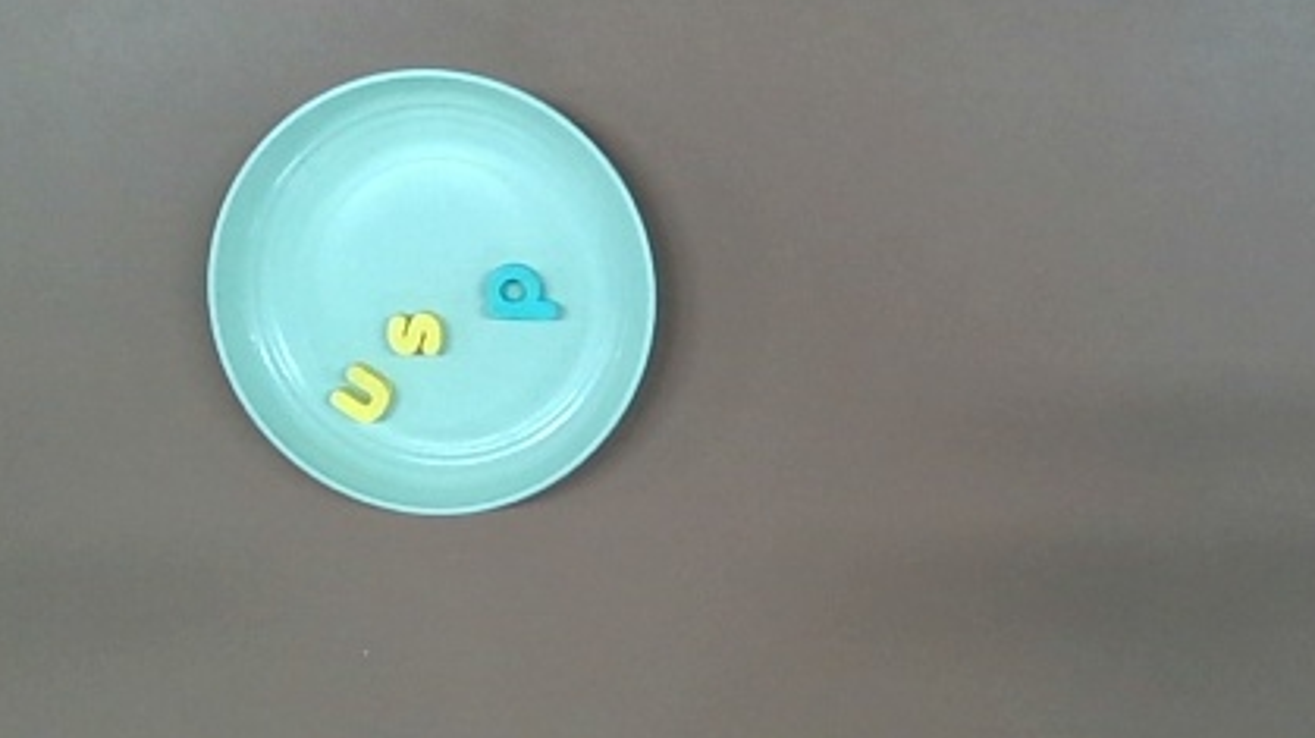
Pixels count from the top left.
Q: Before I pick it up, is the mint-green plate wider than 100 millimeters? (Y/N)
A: Y
